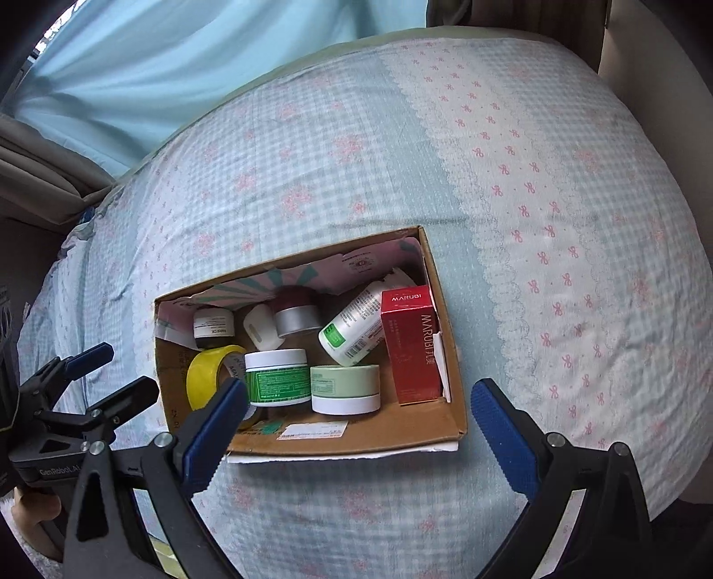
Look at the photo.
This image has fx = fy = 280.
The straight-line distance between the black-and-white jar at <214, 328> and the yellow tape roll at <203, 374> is 0.071 m.
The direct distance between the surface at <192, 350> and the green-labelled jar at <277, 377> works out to 0.149 m.
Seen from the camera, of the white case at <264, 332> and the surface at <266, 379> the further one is the white case at <264, 332>.
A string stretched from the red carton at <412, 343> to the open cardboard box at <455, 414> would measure 0.067 m.
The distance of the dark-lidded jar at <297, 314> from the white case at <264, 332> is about 0.066 m.
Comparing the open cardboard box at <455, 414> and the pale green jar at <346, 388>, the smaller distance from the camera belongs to the open cardboard box.
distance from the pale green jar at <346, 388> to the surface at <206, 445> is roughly 0.169 m
